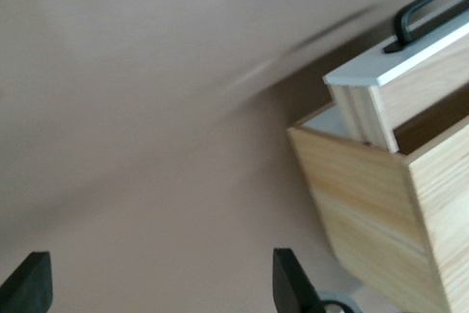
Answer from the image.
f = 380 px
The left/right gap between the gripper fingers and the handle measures 22.6 cm right.
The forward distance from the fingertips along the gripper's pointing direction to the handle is 21.8 cm.
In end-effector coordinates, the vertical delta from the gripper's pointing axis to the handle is 12.2 cm up.
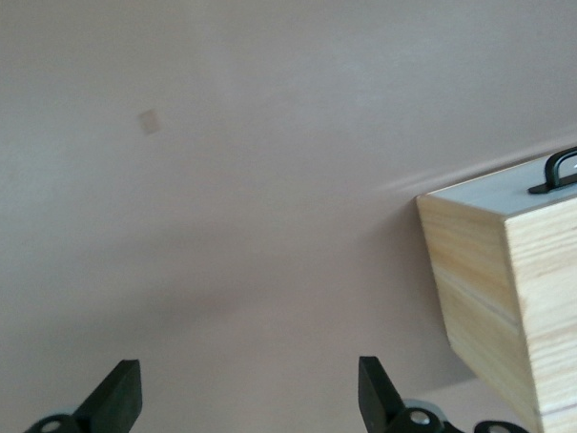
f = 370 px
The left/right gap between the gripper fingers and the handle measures 29.5 cm right.
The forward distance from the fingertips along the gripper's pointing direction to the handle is 22.1 cm.
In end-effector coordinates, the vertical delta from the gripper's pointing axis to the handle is 8.6 cm up.
